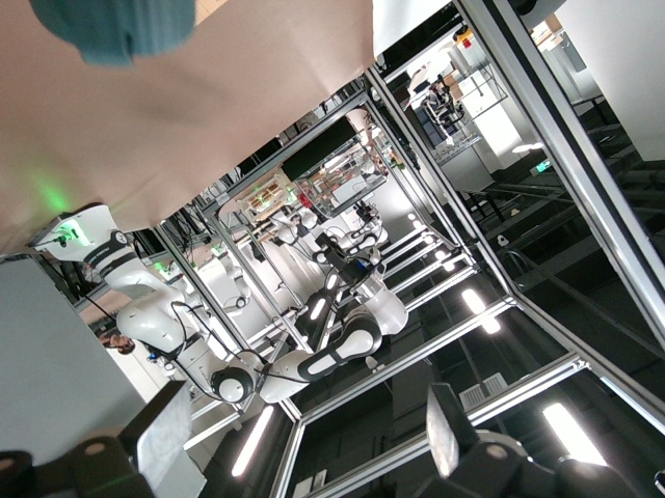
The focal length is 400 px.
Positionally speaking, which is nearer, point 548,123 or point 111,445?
point 111,445

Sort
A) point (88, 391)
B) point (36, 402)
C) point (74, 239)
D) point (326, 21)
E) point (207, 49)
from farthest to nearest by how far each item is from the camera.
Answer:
point (88, 391)
point (36, 402)
point (74, 239)
point (326, 21)
point (207, 49)

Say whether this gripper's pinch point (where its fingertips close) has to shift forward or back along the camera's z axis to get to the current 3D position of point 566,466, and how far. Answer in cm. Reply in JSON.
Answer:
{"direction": "back", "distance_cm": 6.6}

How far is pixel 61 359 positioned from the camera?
5.646 feet

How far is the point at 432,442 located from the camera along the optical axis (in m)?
0.142

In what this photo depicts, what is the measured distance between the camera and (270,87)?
120.0 cm

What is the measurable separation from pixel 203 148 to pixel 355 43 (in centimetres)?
60.5

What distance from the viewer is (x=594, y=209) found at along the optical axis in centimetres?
53.1

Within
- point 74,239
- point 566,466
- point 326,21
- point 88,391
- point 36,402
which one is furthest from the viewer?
point 88,391

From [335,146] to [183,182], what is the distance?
110.3 cm

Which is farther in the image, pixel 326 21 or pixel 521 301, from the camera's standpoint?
pixel 521 301

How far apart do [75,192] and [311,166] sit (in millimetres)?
1536

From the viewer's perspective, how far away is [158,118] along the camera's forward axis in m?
0.925

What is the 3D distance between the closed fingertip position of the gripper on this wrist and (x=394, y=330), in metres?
0.981

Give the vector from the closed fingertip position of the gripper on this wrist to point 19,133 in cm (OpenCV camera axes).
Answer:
(-51.5, -26.2, 49.9)

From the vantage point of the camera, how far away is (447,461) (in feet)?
0.400

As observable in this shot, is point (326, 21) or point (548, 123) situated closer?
point (548, 123)

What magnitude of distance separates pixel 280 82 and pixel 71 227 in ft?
2.356

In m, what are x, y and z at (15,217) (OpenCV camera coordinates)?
(-0.736, -0.083, 0.916)

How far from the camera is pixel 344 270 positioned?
1.086 m

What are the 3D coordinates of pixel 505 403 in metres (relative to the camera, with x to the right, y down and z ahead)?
(0.495, 0.436, 1.165)

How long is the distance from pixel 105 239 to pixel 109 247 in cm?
2.6

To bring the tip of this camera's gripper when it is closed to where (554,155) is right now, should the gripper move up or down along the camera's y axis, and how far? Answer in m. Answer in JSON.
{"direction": "up", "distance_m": 0.192}

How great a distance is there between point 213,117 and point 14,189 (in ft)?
1.681

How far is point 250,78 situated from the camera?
1048 mm

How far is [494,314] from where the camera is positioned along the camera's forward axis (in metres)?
1.722

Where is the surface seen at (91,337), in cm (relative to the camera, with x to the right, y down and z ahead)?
(-118.2, 40.9, 193.9)
